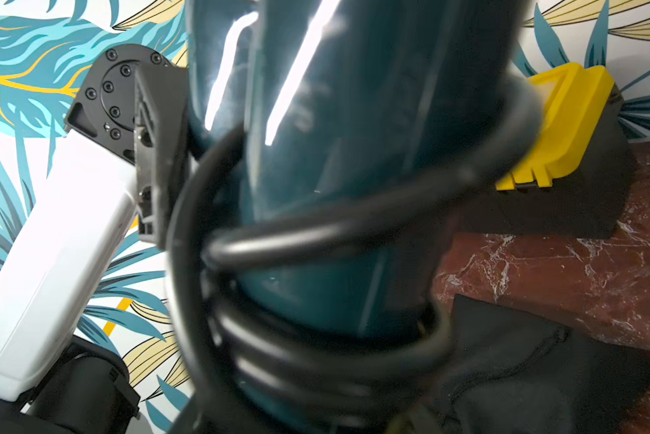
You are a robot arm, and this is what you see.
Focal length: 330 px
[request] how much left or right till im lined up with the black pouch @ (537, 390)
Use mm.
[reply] Right: 226 mm.
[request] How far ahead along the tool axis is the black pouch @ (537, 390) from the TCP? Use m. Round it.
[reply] 0.14 m.
